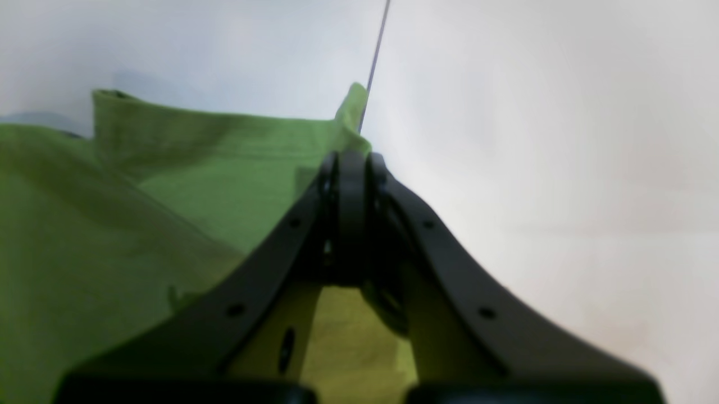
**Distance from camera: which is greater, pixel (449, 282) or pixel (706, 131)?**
Pixel (706, 131) is more distant.

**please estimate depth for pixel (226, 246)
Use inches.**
Roughly 5.7 inches from the viewpoint.

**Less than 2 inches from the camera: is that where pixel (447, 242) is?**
nope

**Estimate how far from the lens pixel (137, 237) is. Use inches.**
Roughly 5.6 inches.

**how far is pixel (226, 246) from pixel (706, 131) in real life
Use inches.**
Around 9.8 inches, point to point.

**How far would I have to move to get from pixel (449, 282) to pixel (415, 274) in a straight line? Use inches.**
Approximately 0.6 inches.

